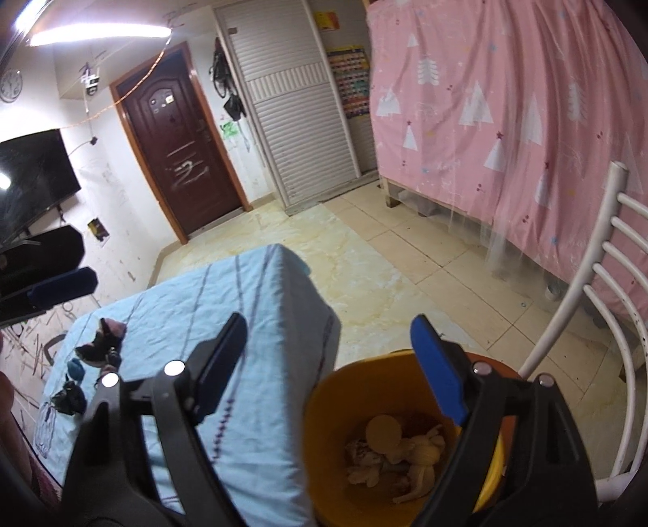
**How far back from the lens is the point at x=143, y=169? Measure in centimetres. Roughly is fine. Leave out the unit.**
189

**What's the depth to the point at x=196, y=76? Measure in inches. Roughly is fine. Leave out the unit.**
66

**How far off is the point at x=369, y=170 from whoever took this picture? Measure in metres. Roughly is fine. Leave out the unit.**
2.29

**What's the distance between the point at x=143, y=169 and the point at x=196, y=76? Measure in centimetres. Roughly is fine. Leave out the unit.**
106

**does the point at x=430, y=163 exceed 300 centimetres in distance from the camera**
no

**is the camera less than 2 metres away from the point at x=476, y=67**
yes

